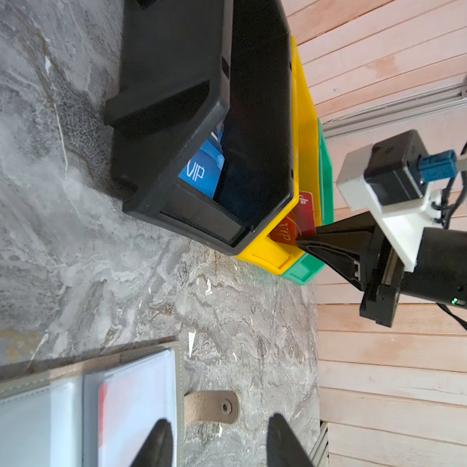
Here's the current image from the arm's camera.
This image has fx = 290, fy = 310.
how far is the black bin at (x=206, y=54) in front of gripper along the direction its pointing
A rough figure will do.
~10 cm

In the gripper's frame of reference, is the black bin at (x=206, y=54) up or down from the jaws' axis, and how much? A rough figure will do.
up by 11 cm

